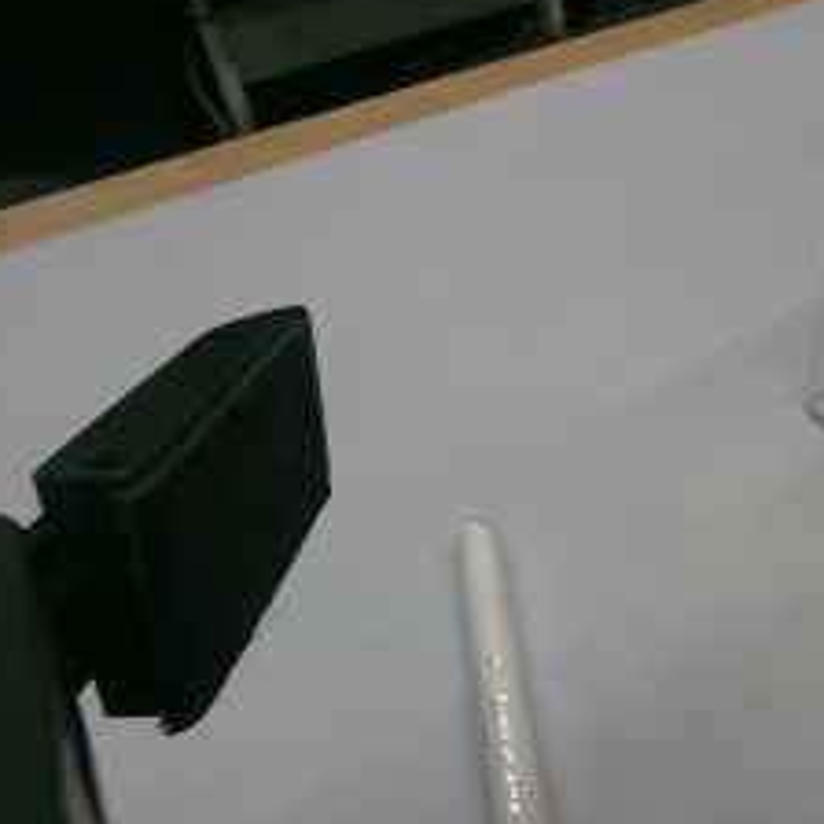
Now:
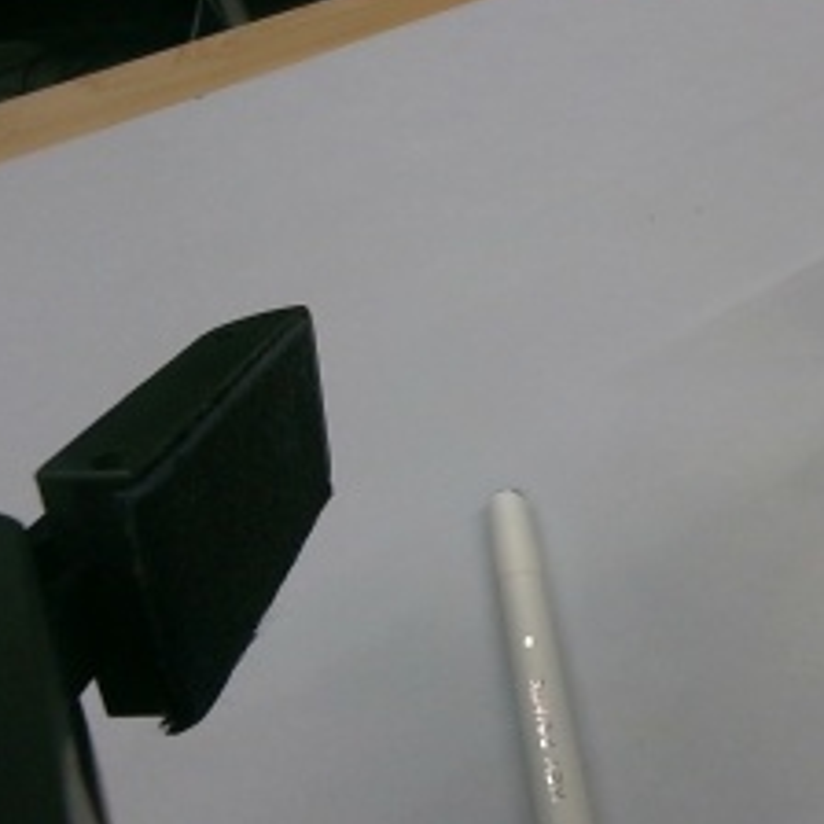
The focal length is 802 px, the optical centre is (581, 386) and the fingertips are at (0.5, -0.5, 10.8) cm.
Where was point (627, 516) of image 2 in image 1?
[595, 546]
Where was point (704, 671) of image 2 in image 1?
[670, 690]
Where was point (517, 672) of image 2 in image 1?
[482, 691]
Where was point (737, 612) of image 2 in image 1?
[704, 633]
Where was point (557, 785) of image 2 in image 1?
[517, 797]
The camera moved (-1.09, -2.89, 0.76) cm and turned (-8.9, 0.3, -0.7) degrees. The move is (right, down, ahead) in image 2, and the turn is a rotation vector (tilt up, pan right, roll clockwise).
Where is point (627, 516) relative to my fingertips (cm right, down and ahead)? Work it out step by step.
Match in image 1: (595, 546)
Lens distortion: small
Without the rotation = (595, 546) rotated by (8.9, -0.3, 0.7) degrees = (589, 419)
Disparity in y = 419 - 516 = -97 px
Pixels from centre = 419 - 386 = 33 px
Depth = (focal length · move down - pixels from centre · move ahead) / disparity = (802 · (-2.89) - 33 · 0.76) / (-97) = (-2317.78 - 25.08) / (-97) = -2342.86 / (-97) = 24.2 cm
Right of the camera = (x - centre x) · depth / focal length = (627 - 581) · 24.2 / 802 = 1.4 cm
Down from the camera = (y - centre y) · depth / focal length = (516 - 386) · 24.2 / 802 = 3.9 cm
From the fingertips = (right, down, depth) - fingertips = (1.4, 3.9, 24.2) - (0.5, -0.5, 10.8) = (0.9, 4.4, 13.4) cm
Would closing now pinch that exact spot? no
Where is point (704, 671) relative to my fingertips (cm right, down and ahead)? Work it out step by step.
Match in image 1: (670, 690)
Lens distortion: small
Without the rotation = (670, 690) rotated by (8.9, -0.3, 0.7) degrees = (659, 555)
Disparity in y = 555 - 671 = -116 px
Pixels from centre = 555 - 386 = 169 px
Depth = (focal length · move down - pixels from centre · move ahead) / disparity = (802 · (-2.89) - 169 · 0.76) / (-116) = (-2317.78 - 128.44) / (-116) = -2446.22 / (-116) = 21.1 cm
Right of the camera = (x - centre x) · depth / focal length = (704 - 581) · 21.1 / 802 = 3.2 cm
Down from the camera = (y - centre y) · depth / focal length = (671 - 386) · 21.1 / 802 = 7.5 cm
From the fingertips = (right, down, depth) - fingertips = (3.2, 7.5, 21.1) - (0.5, -0.5, 10.8) = (2.7, 8.0, 10.3) cm
Would closing now pinch that exact spot? no
